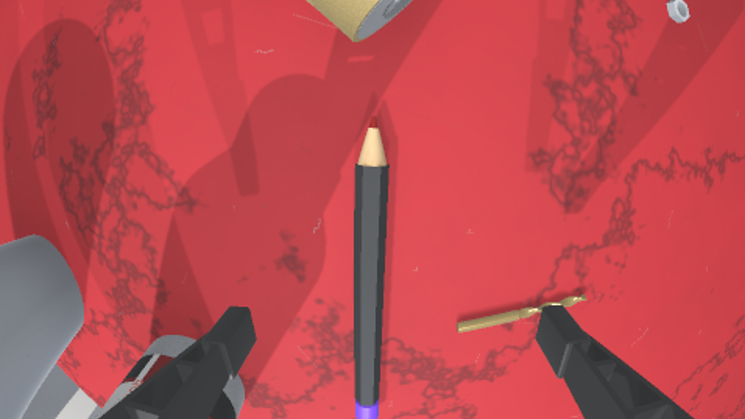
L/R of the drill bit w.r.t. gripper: Right
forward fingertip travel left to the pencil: 22 mm
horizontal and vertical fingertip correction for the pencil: Left by 8 mm, up by 8 mm
